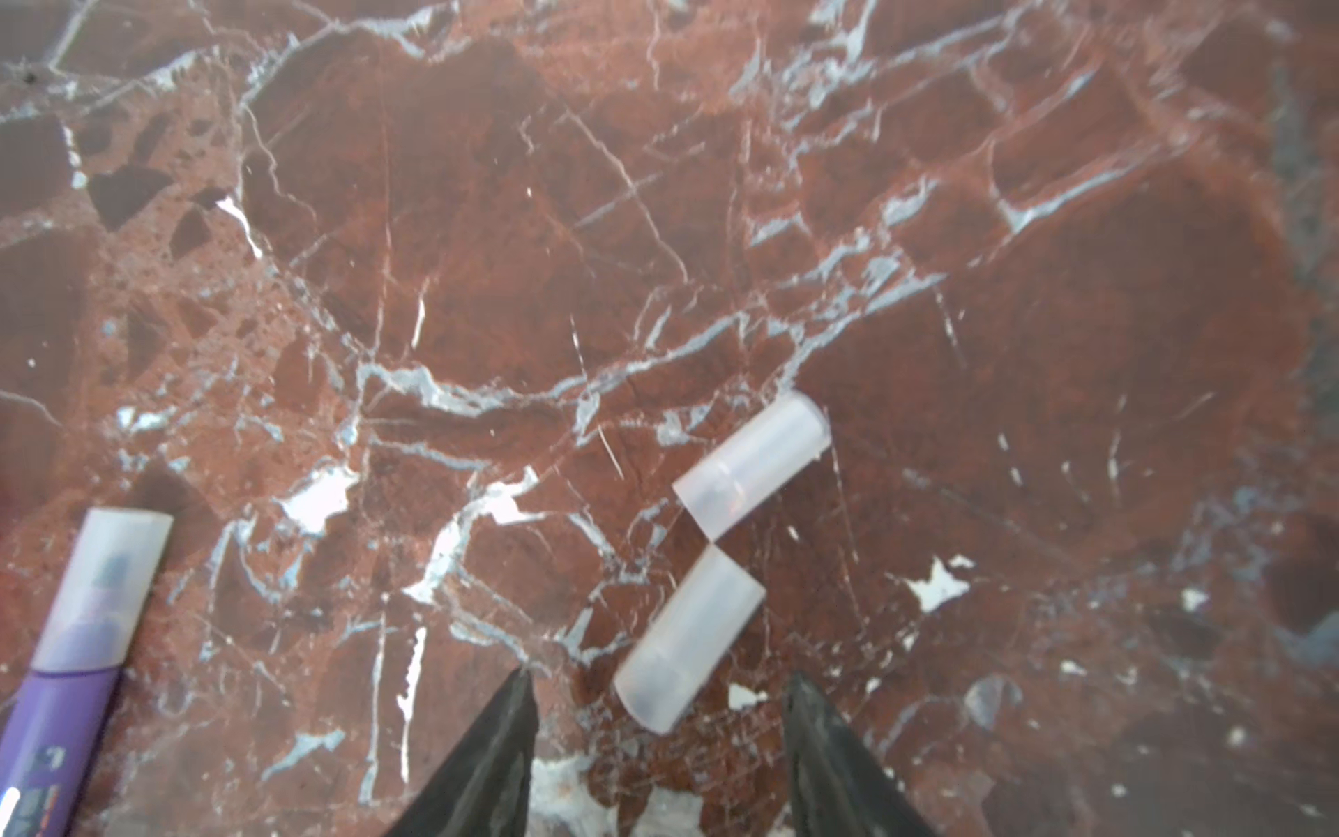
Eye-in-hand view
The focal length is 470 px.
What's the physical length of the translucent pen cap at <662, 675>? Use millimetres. 40 millimetres.
